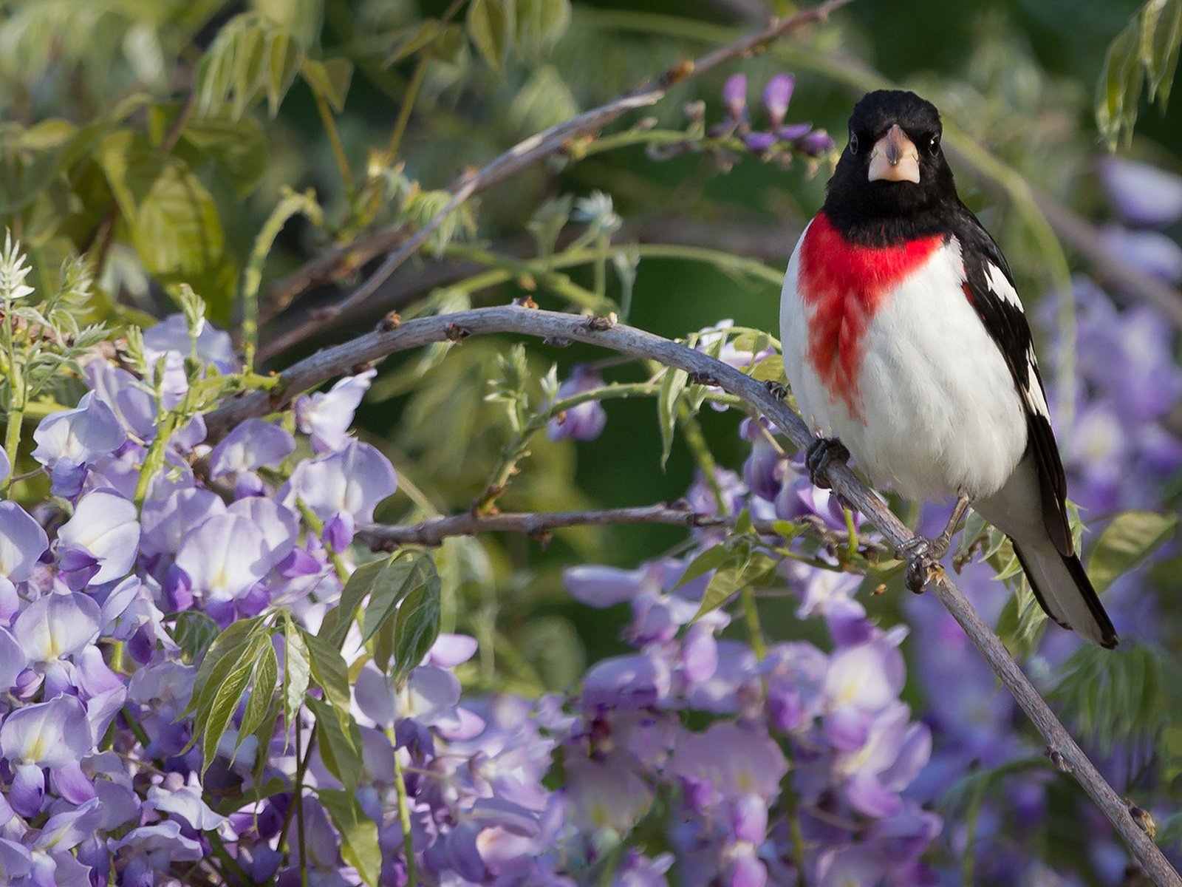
Give me the range from the camera to the rose-breasted grosbeak. Roughly is fine. Use a full sentence.
The camera depth at the rose-breasted grosbeak is 58 centimetres.

How wide does the rose-breasted grosbeak measure? Roughly is fine. Use a full sentence.
The rose-breasted grosbeak measures 7 centimetres across.

